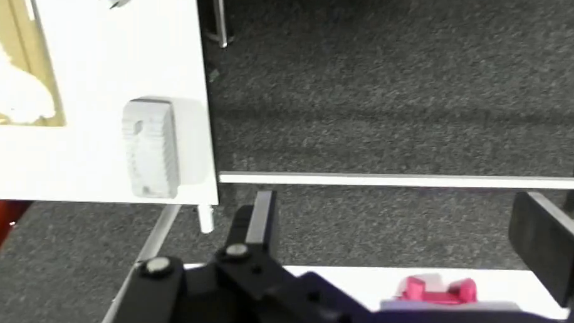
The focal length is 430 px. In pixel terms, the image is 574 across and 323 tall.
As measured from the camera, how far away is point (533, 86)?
1272 mm

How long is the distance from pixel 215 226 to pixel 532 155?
1125mm

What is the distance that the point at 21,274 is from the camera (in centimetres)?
176.7

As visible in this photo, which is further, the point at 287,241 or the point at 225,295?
the point at 287,241

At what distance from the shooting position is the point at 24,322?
74.63 inches

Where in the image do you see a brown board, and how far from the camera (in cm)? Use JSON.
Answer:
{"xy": [19, 24], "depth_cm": 53.8}

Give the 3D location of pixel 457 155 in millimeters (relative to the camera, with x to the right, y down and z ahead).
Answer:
(568, -19, 1398)

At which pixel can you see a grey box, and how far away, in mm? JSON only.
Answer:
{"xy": [151, 147], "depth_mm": 547}

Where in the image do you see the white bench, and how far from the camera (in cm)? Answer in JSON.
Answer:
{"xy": [166, 37], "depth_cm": 53.5}

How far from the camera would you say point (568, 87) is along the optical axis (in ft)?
4.158

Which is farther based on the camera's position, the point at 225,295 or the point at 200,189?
the point at 200,189

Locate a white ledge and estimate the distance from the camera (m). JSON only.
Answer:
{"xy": [354, 281], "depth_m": 0.790}

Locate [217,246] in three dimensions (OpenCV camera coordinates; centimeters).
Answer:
(-26.0, 31.8, 163.8)

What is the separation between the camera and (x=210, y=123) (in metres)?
0.587

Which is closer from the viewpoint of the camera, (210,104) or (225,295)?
(225,295)

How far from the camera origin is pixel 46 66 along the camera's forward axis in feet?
1.839

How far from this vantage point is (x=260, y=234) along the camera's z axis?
125mm

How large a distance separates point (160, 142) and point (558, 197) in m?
1.436

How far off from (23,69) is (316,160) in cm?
98.4

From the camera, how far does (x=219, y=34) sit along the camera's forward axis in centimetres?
118.4

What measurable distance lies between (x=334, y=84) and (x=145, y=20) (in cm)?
84.8
